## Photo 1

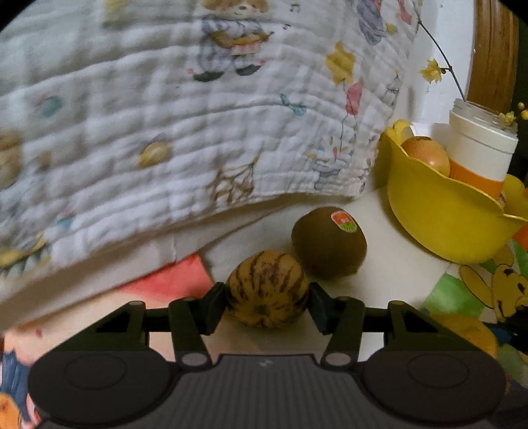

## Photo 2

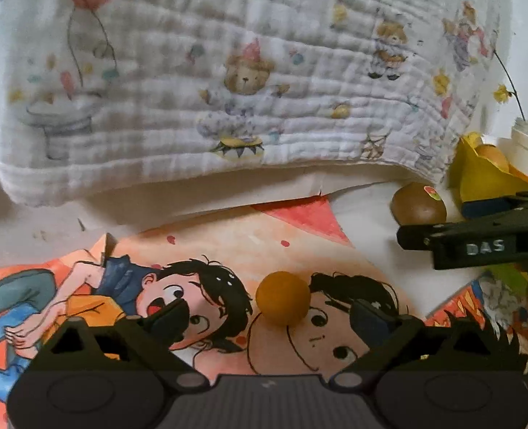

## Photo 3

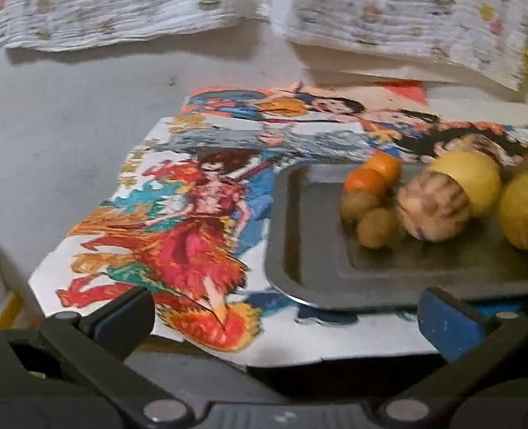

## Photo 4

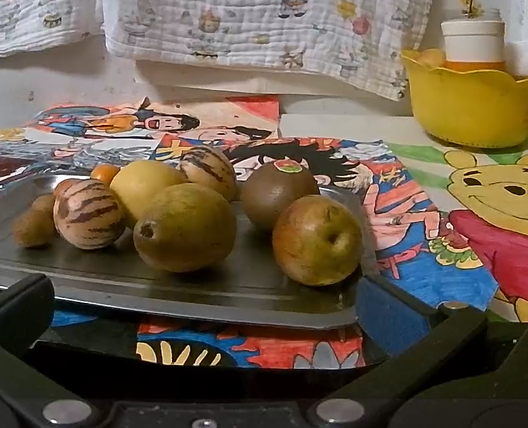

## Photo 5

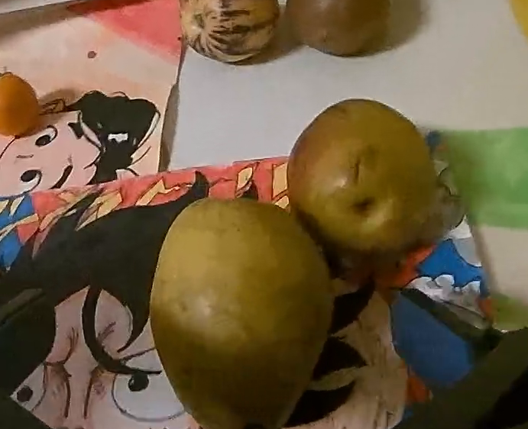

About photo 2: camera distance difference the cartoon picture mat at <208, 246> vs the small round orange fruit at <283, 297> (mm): 56
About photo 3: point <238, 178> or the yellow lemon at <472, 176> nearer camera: yellow lemon at <472, 176>
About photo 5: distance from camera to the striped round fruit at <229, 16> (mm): 273
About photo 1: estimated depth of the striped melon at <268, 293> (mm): 129
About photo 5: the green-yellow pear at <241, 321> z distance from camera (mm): 146
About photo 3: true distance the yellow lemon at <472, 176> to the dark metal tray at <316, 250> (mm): 128
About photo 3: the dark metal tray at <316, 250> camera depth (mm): 276
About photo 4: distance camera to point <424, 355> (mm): 74
